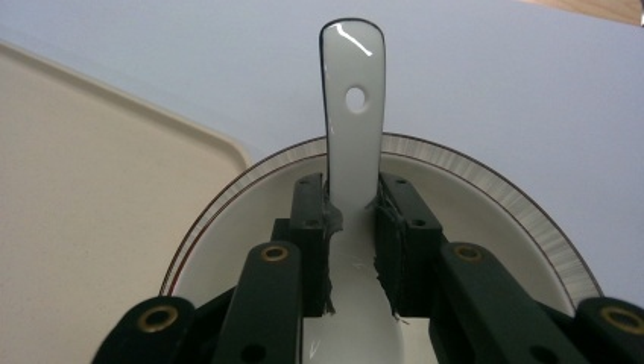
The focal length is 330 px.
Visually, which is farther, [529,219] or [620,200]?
[620,200]

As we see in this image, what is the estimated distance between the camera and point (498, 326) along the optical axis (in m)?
0.051

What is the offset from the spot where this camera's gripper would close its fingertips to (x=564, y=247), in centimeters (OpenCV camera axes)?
(9.5, 2.0, 2.8)

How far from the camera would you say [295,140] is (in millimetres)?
212

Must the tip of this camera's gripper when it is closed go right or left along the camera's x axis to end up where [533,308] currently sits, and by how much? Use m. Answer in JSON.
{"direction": "right", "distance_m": 0.027}

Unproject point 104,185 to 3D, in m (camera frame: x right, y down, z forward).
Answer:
(-0.129, 0.002, 0.195)

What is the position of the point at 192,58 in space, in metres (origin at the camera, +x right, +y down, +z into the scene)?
(-0.099, -0.096, 0.253)

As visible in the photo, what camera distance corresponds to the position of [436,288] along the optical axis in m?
0.075

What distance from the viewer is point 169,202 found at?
18.8 cm

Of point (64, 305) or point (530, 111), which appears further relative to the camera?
point (530, 111)

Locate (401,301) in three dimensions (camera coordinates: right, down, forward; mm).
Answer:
(19, 28, 78)

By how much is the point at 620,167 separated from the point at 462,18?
15.7 centimetres

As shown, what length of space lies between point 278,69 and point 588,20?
252mm

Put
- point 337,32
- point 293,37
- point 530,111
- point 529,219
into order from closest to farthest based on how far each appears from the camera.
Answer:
1. point 337,32
2. point 529,219
3. point 530,111
4. point 293,37

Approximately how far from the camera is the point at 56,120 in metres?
0.221

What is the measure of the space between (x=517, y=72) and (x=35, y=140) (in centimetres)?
33.3

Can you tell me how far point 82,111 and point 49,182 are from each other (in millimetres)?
56

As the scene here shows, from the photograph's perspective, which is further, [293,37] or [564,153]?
[293,37]

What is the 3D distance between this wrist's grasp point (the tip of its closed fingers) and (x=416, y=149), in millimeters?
71

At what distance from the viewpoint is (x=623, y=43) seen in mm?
250

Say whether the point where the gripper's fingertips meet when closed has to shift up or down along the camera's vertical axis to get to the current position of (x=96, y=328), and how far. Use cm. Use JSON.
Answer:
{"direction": "down", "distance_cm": 6.2}

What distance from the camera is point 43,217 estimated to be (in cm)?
18.6

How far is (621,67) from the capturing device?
238 mm

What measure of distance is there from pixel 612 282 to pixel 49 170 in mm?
323

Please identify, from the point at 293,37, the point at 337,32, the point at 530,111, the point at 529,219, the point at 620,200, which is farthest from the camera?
the point at 293,37

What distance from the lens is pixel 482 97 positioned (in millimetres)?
226

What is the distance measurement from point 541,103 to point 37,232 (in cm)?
32.1
